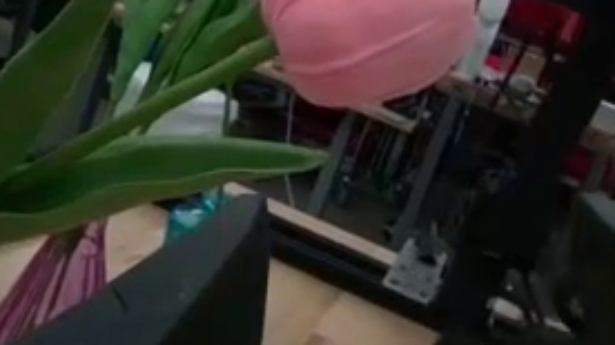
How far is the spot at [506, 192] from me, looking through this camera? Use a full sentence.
Relative to the camera, the spot at [506, 192] sits at a depth of 66.2 centimeters.
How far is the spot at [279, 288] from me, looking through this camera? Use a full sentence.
Relative to the camera, the spot at [279, 288] sits at a depth of 67.8 centimeters.
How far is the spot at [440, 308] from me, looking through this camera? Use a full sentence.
Relative to the camera, the spot at [440, 308] sits at a depth of 70.9 centimeters.
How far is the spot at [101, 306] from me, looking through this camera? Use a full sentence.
Relative to the camera, the spot at [101, 306] sits at a depth of 7.2 centimeters.
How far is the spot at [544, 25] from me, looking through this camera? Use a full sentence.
Relative to the camera, the spot at [544, 25] sits at a depth of 381.8 centimeters.
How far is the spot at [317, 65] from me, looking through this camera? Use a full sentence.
Relative to the camera, the spot at [317, 65] sits at a depth of 14.3 centimeters.
